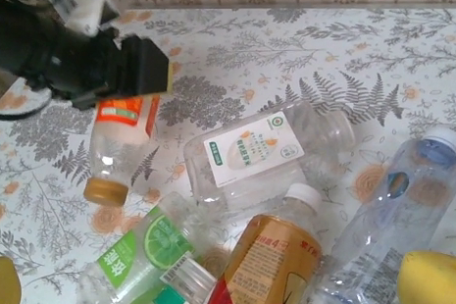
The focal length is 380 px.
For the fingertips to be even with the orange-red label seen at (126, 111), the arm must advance 27.1 cm.
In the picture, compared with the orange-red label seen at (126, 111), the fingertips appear lower.
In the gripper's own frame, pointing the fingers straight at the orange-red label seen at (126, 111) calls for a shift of 7.4 cm to the left and 7.1 cm down.
